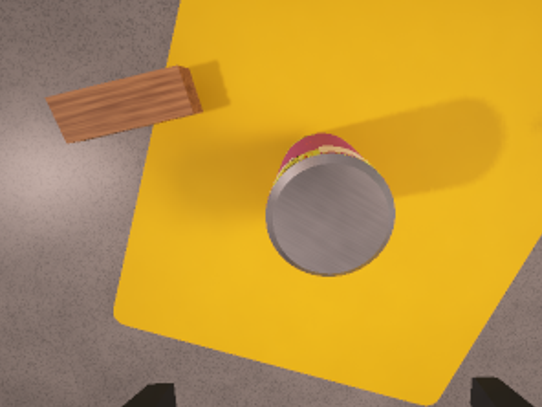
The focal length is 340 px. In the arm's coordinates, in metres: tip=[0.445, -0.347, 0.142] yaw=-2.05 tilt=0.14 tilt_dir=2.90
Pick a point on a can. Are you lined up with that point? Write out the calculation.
Can: at (328, 208)
Going straight down, the gripper lands at: (313, 236)
Error right in the image ≈ 0.008 m
Error up in the image ≈ 0.015 m
Image right, in the arm's axes = (cos(yaw), sin(yaw)) = (cos(-2.05), sin(-2.05)) = (-0.461, -0.887)
Image up, in the arm's axes = (-sin(yaw), cos(yaw)) = (0.887, -0.461)
Move = error right × image right + error up × image up = 0.008 × (-0.461, -0.887) + 0.015 × (0.887, -0.461) = (0.010, -0.014) m
Goal = tip + move = (0.445, -0.347) + (0.010, -0.014) = (0.455, -0.361) m
Length of the move = √(0.010² + (-0.014)²) = 0.017 m
Lined up (within 0.02 m)? 0.017 < 0.02, so yes
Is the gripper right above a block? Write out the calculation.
Block: at (125, 103)
Going straight down, the gripper lands at: (313, 236)
Error right in the image ≈ -0.128 m
Error up in the image ≈ 0.066 m
Image right, in the arm's axes = (cos(yaw), sin(yaw)) = (cos(-2.05), sin(-2.05)) = (-0.461, -0.887)
Image up, in the arm's axes = (-sin(yaw), cos(yaw)) = (0.887, -0.461)
Move = error right × image right + error up × image up = -0.128 × (-0.461, -0.887) + 0.066 × (0.887, -0.461) = (0.118, 0.083) m
Goal = tip + move = (0.445, -0.347) + (0.118, 0.083) = (0.563, -0.264) m
Length of the move = √(0.118² + 0.083²) = 0.144 m
Lined up (within 0.02 m)? 0.144 ≥ 0.02, so no
